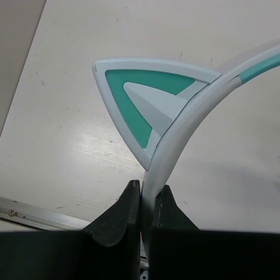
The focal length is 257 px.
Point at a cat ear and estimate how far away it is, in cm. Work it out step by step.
Pixel: (141, 98)
Edge pixels: (102, 59), (177, 117)
Apparent span = sqrt((177 - 102)^2 + (117 - 59)^2) = 95 px
Real span: about 4.0 cm
Depth = focal length * real span / apparent span = 257 * 4.0 / 95 = 10.8 cm
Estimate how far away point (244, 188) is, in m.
0.51
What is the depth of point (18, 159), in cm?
49.7
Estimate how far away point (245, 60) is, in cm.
10.2
